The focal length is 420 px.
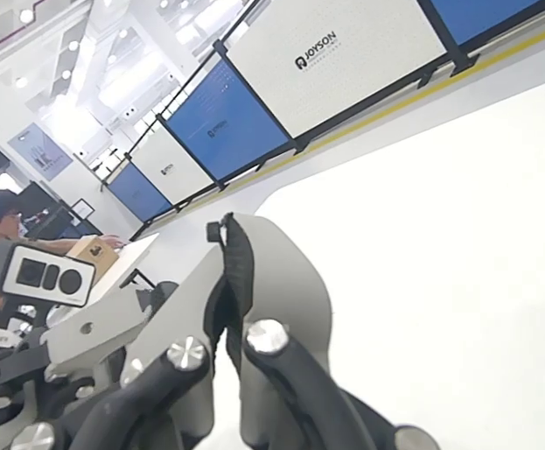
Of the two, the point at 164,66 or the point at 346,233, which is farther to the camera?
the point at 164,66

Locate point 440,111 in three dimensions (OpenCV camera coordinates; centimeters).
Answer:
(86.3, -57.8, 218.3)

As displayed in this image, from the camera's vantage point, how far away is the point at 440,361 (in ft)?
0.876

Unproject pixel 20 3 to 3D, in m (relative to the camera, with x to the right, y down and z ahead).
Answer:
(-4.314, -3.790, 6.540)

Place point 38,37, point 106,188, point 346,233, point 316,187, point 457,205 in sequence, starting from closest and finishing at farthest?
point 457,205, point 346,233, point 316,187, point 106,188, point 38,37

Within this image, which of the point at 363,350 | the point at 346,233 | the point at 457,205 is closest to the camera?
the point at 363,350

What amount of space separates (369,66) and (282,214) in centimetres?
230.2

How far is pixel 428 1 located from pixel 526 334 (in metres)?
2.487

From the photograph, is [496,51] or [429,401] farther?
[496,51]

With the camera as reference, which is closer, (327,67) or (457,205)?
(457,205)

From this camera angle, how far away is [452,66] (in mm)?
2502

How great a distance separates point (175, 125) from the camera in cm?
388.8

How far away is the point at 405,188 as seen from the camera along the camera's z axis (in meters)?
0.475

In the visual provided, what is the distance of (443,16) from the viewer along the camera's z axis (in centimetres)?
230.7

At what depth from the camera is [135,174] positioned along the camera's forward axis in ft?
15.579

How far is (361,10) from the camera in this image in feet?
8.071

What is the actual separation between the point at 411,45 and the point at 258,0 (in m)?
1.023

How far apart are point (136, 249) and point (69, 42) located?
7.283 meters

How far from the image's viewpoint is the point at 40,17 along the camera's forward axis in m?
6.919

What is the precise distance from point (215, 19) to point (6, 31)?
370.6 cm

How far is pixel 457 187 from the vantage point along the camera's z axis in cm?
40.8

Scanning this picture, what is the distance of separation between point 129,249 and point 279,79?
6.096 ft

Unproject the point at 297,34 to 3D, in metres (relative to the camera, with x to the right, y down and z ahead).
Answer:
(0.163, -1.255, 2.730)
